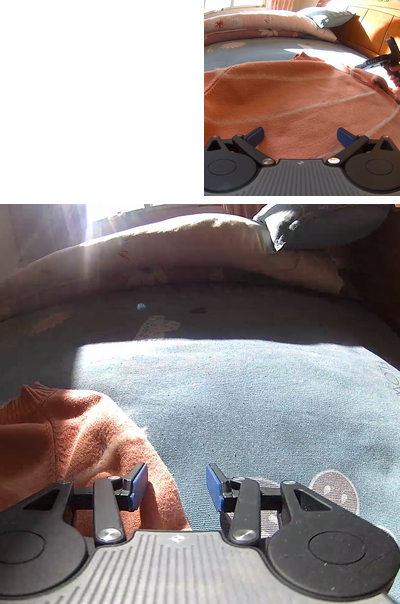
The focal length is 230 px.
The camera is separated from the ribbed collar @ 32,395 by twenty-two centimetres.
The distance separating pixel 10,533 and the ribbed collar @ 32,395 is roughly twenty-four centimetres.
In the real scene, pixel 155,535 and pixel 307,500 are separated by six centimetres, point to point.
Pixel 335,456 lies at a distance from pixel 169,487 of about fourteen centimetres.
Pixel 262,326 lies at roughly thirty-five centimetres from the camera.
